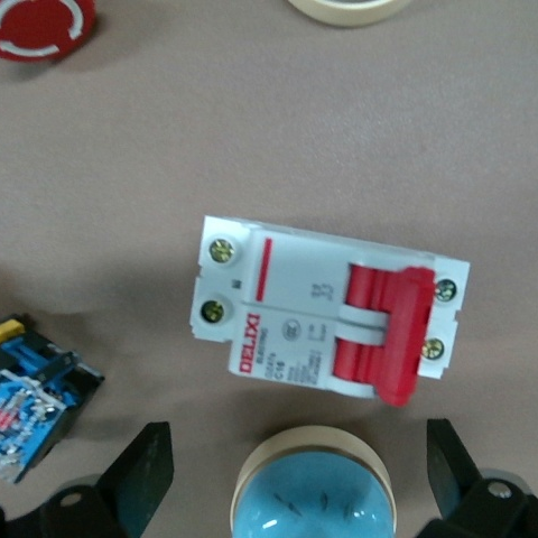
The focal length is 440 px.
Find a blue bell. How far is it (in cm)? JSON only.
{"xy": [313, 499], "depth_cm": 14.4}
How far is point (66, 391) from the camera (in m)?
0.152
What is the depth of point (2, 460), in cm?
14.3
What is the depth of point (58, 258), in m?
0.163
